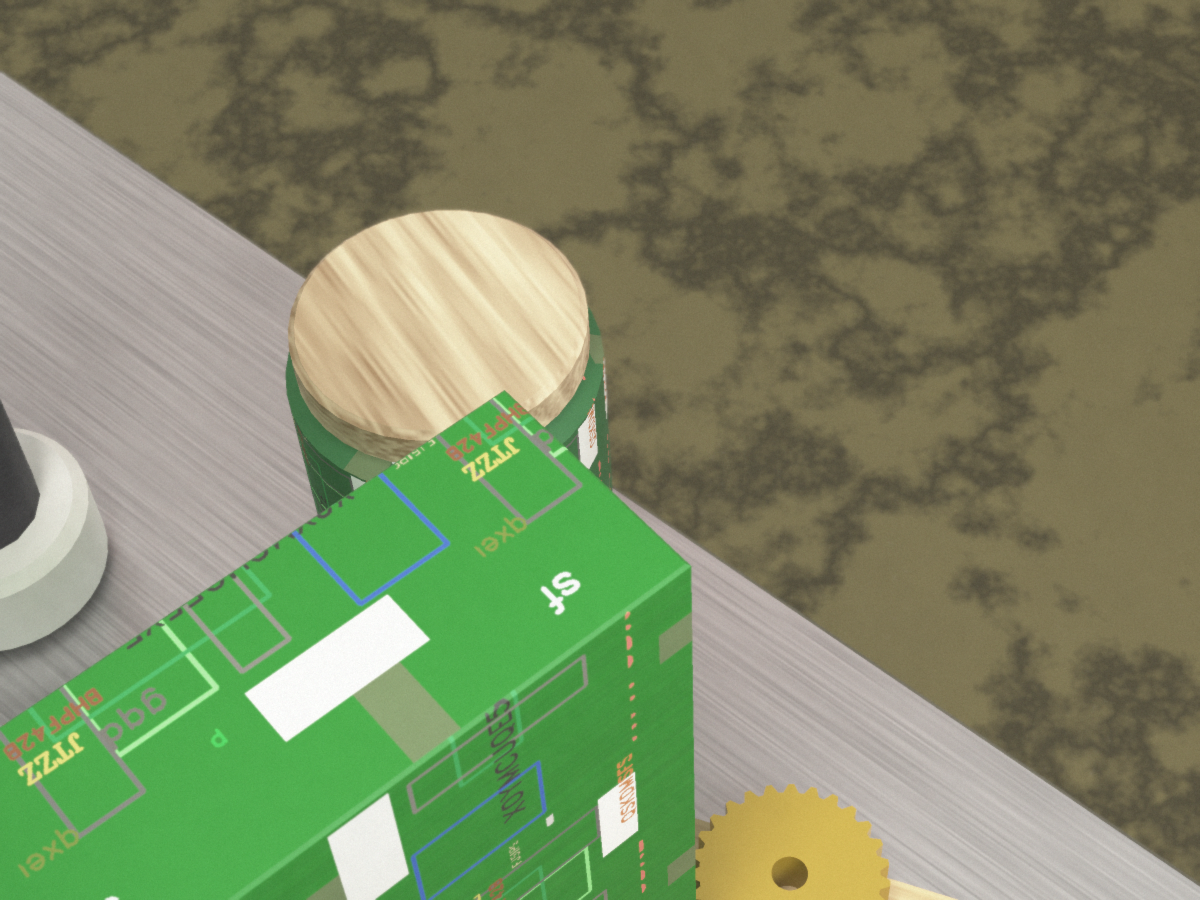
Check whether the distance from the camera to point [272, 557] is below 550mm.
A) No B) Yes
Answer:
B)
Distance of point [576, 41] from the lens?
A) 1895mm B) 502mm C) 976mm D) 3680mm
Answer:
A)
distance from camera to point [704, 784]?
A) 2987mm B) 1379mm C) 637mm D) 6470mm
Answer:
C)
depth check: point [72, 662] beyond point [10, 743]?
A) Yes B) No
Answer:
A)
